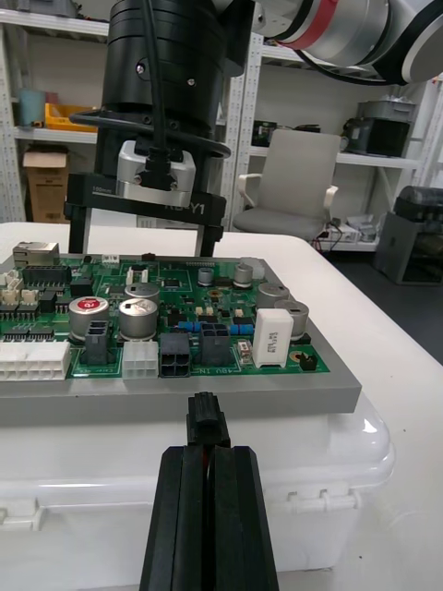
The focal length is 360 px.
How far apart, point to point, are pixel (224, 578) and pixel (60, 170)? Give it in m.
2.525

How far apart, point to point, are pixel (404, 95) and pixel (300, 362)? Give it in m.
3.183

How far apart, point to point, are pixel (119, 419) and pixel (372, 18)? Give it in m.
0.404

